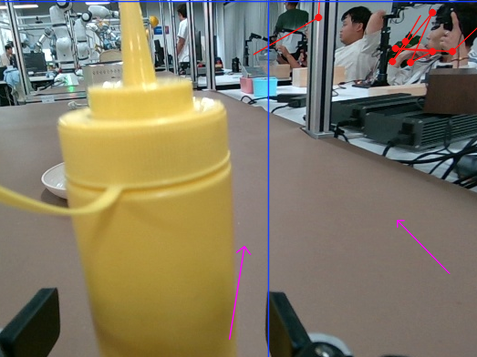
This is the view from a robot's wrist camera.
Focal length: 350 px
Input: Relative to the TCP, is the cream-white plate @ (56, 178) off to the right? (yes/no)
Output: No
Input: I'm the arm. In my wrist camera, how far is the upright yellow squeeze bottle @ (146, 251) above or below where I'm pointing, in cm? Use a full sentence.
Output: The vertical component of the upright yellow squeeze bottle @ (146, 251)'s offset from the gripper axis, in the wrist image, is 3.8 centimetres up.
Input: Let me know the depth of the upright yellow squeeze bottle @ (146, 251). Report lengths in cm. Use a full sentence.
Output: From where the picture was taken, the upright yellow squeeze bottle @ (146, 251) is about 11.6 centimetres away.
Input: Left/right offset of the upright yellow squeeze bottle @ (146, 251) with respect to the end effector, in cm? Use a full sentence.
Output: The left/right gap between the gripper fingers and the upright yellow squeeze bottle @ (146, 251) measures 0.4 centimetres to the left.
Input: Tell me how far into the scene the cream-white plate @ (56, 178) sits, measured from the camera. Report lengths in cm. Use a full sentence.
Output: The cream-white plate @ (56, 178) sits 54.8 centimetres from the camera.
